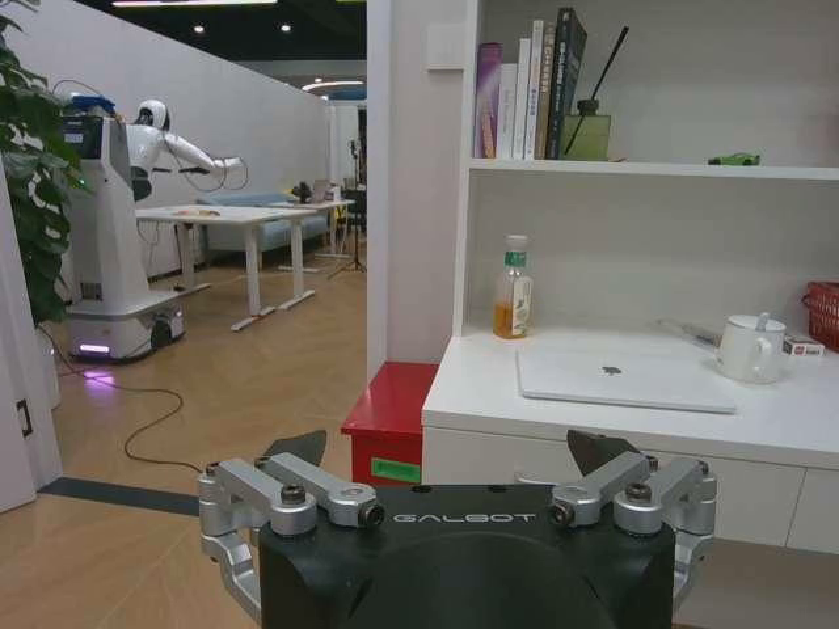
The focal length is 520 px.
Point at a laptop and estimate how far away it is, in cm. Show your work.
Position in the image: (643, 380)
Edges: (518, 371), (719, 387)
Span in the image = √((719 − 518)² + (387 − 371)²) = 202 px
Actual span ≈ 31.2 cm
Distance = focal length × actual span ÷ span in the image = 520 × 31.2 ÷ 202 = 80.3 cm
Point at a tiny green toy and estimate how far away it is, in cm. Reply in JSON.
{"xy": [738, 157], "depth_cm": 92.3}
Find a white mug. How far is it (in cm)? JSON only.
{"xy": [750, 354], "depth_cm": 83.0}
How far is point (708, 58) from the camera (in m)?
1.032
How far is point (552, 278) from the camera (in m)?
1.210
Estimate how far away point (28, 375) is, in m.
1.653
